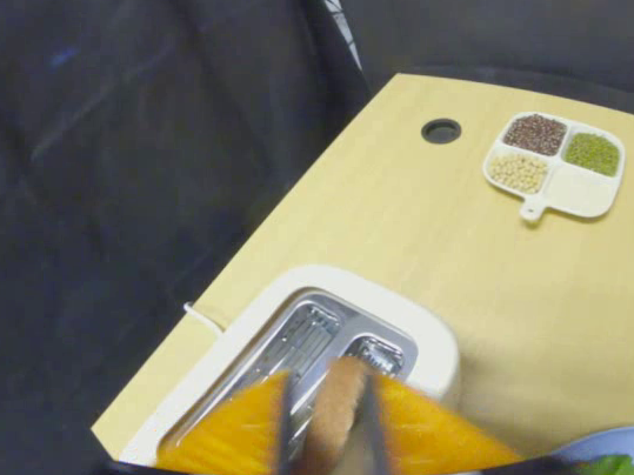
Between the point at (86, 225) and the point at (400, 192), the one closer to the camera is the point at (400, 192).
Of the pair the point at (386, 347) and the point at (440, 99), the one farther out is the point at (440, 99).
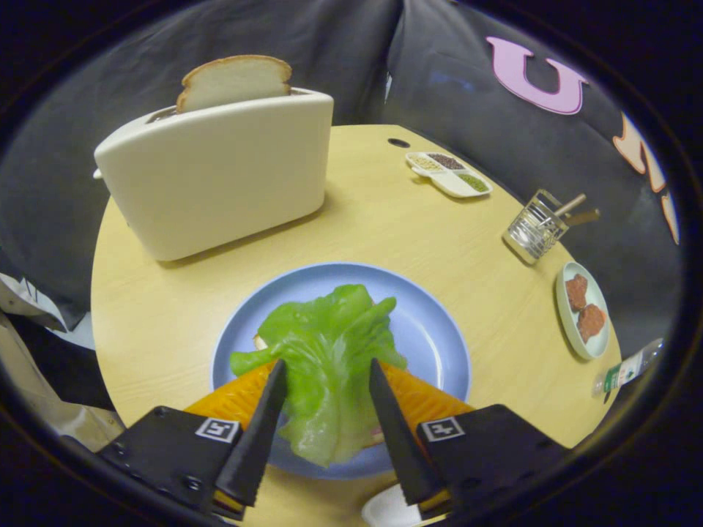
Between the point at (191, 306) and the point at (470, 187), the one closer to the camera is the point at (191, 306).
Of the pair the point at (220, 401) and the point at (462, 371), the one farther out is the point at (462, 371).
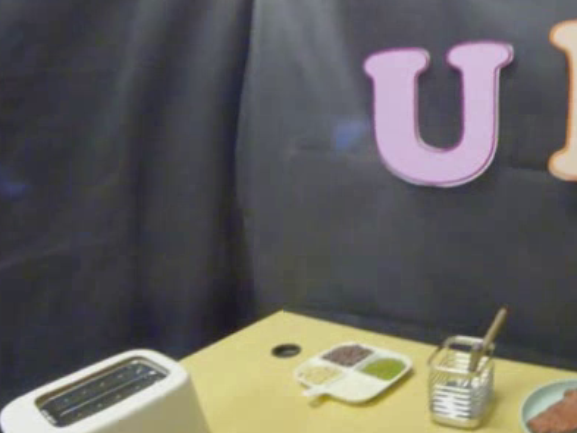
Between the point at (322, 131) and the point at (159, 370), the one closer to the camera is the point at (159, 370).
Of the pair the point at (420, 135) and the point at (507, 55), the one farther out is the point at (420, 135).
